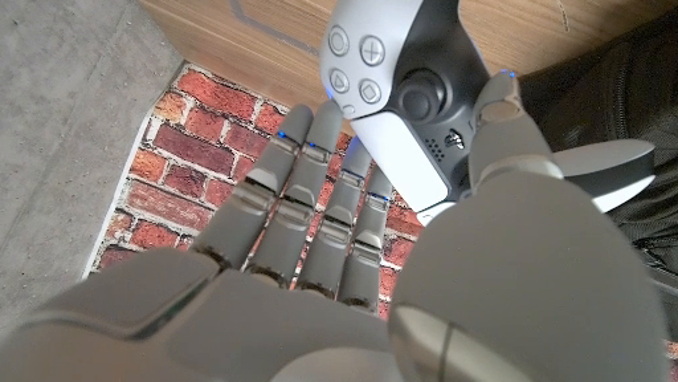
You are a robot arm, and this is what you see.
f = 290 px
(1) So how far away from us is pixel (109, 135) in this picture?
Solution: 0.615 metres.
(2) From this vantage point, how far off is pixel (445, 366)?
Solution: 0.041 metres.
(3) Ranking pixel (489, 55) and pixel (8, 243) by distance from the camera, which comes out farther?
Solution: Pixel (8, 243).
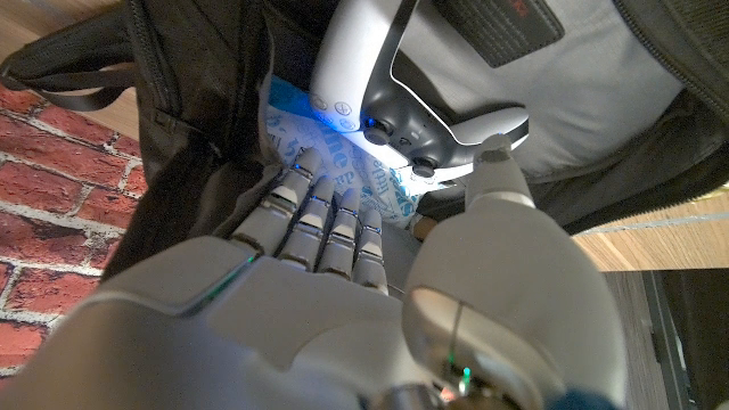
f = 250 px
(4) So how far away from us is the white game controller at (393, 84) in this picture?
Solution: 0.151 metres.
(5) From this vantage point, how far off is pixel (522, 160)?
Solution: 0.220 metres.
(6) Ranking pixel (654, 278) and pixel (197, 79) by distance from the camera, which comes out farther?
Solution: Pixel (654, 278).
